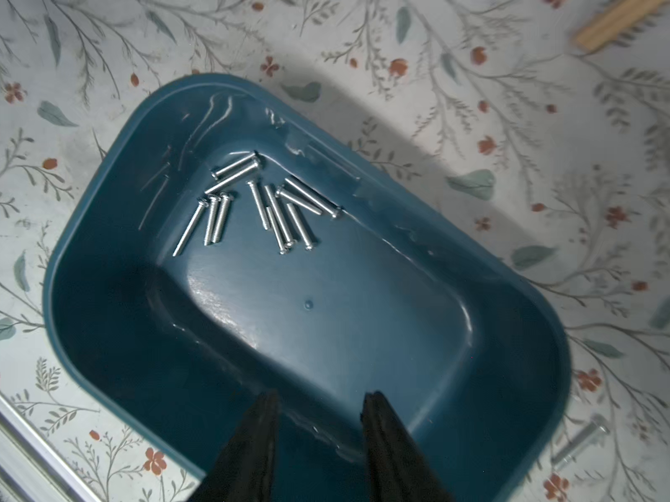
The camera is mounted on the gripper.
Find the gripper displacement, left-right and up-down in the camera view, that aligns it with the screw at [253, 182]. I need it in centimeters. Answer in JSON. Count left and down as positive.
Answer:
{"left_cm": 5.1, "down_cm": -3.9}
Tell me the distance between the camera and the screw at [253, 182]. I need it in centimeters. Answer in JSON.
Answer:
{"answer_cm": 19.2}
